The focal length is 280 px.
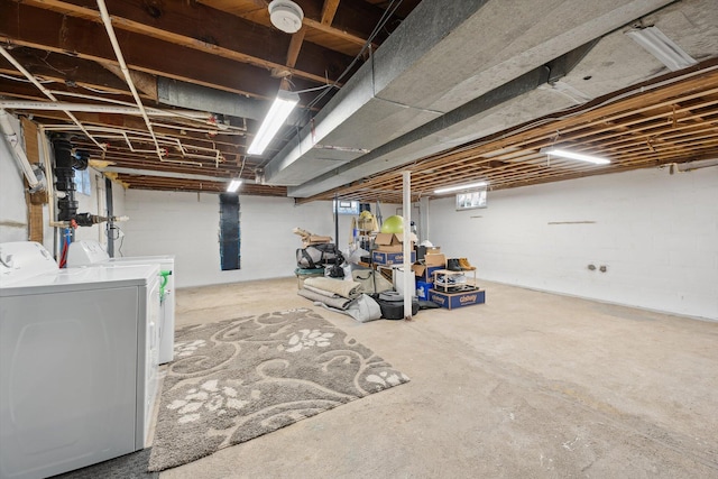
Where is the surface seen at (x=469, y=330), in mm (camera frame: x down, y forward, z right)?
(1267, 3865, 1541)

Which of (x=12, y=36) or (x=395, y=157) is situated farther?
(x=395, y=157)

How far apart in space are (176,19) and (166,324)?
2625 mm

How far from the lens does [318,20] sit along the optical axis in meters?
1.50

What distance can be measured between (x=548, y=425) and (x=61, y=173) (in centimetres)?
499

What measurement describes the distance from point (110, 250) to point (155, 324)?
4.37 metres

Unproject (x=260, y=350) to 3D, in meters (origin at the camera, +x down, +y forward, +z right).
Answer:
(1.26, 3.15, -1.12)

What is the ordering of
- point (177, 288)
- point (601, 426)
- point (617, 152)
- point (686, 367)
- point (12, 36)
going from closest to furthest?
point (12, 36), point (601, 426), point (686, 367), point (617, 152), point (177, 288)

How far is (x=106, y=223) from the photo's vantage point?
15.7 ft

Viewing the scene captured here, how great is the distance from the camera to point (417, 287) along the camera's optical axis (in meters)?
5.48

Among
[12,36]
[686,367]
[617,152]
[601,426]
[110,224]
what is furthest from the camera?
[110,224]

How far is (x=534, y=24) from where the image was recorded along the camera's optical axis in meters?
1.16

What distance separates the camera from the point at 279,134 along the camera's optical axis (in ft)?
11.5

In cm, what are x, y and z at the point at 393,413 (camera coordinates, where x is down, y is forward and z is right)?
(132, 210, 26)

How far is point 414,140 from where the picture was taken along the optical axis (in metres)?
2.78

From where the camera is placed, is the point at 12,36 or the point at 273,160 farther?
the point at 273,160

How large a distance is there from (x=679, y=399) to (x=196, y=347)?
15.1 ft

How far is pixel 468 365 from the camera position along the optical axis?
2.86 metres

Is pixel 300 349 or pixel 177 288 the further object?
pixel 177 288

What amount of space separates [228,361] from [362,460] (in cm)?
184

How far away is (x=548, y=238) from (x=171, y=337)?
7219 mm

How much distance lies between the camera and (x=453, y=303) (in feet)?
16.2

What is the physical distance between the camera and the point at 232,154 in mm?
3910
